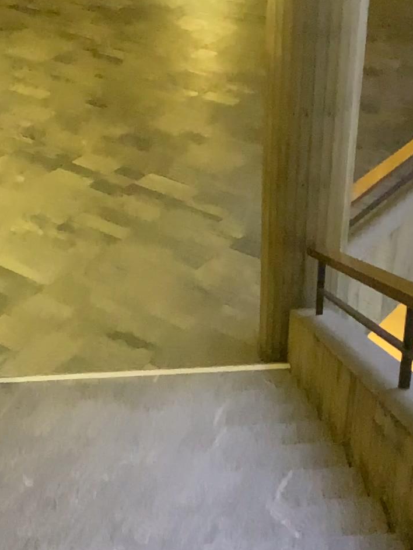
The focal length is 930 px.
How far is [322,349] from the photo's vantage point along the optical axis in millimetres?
4517

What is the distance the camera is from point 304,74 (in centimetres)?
490

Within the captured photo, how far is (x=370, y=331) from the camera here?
4212 mm

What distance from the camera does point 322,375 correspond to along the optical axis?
4.52 meters

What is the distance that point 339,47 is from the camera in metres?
4.83

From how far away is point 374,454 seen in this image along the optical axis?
358cm

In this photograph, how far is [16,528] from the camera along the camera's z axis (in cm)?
339
